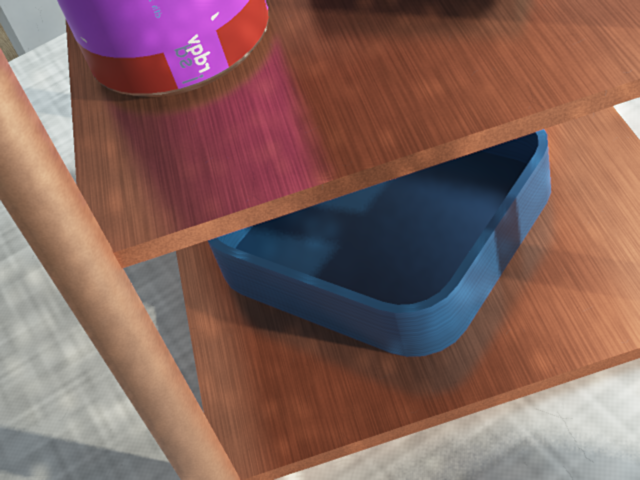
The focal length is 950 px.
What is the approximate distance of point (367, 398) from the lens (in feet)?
1.38

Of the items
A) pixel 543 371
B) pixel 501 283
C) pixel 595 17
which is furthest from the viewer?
pixel 501 283

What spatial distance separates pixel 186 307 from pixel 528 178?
18.2cm

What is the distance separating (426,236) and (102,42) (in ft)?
0.66

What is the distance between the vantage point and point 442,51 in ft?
1.11

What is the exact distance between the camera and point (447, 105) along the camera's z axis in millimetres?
316

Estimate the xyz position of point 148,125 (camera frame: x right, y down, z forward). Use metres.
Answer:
(-0.063, -0.042, 0.346)

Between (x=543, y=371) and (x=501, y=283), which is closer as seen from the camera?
(x=543, y=371)

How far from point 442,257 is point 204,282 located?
0.407 feet

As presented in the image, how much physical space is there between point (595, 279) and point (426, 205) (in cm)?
9.6

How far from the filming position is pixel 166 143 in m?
0.34

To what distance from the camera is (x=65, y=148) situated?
2.014 ft

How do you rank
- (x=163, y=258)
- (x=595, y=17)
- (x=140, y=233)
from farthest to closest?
(x=163, y=258) > (x=595, y=17) > (x=140, y=233)

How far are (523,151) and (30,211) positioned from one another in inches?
11.44

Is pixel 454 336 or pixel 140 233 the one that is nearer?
pixel 140 233

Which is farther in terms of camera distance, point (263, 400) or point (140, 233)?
point (263, 400)

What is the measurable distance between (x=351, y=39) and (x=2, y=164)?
5.84 inches

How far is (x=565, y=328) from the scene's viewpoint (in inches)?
16.61

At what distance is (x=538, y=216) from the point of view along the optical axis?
471mm

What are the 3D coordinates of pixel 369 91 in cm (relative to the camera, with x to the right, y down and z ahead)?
(1.7, -5.2, 33.1)

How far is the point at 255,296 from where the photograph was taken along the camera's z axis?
1.549 feet

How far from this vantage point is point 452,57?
1.095 ft

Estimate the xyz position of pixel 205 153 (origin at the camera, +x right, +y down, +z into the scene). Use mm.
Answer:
(-40, -30, 328)
